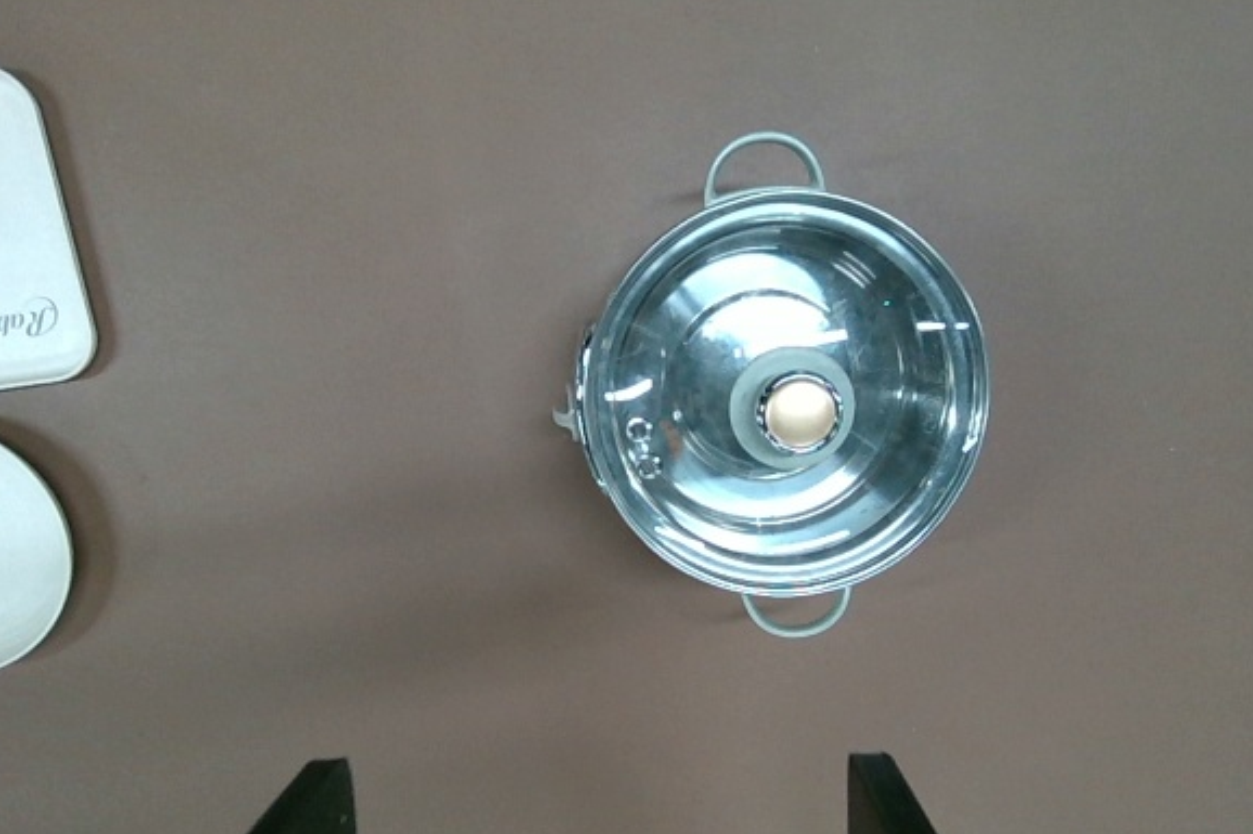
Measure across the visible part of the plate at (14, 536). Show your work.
True span ≈ 16.0 cm
Edges: (16, 455), (16, 659)
Span in pixels = 659 − 455 = 204 px
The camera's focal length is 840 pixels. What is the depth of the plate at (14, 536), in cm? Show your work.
Distance from the camera = focal length × true span ÷ span in pixels = 840 × 16.0 ÷ 204 = 65.9 cm
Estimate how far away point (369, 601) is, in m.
0.658
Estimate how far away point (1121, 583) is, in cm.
65.1
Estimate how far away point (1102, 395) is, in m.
0.625
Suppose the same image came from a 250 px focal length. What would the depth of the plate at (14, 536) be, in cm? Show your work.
Distance from the camera = focal length × true span ÷ span in pixels = 250 × 16.0 ÷ 204 = 19.6 cm
